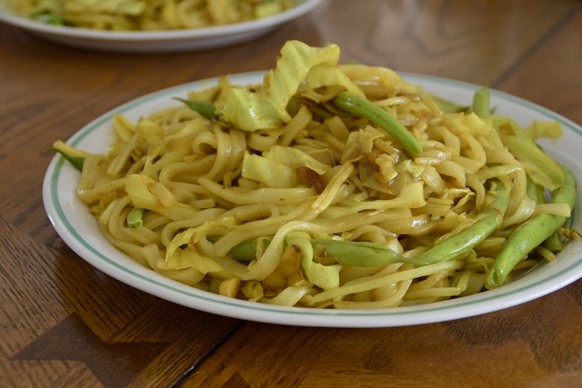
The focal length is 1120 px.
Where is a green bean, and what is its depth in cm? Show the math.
Position in the image: (336, 253)
Edges: (210, 240), (417, 262)
Size in the image = sqrt((417 - 210)^2 + (262 - 240)^2) = 208 px
Physical size: about 8.5 cm
Distance = focal length * physical size / size in the image = 1120 * 8.5 / 208 = 45.8 cm
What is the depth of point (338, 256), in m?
0.459
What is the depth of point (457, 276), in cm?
47.8
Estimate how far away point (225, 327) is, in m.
0.463
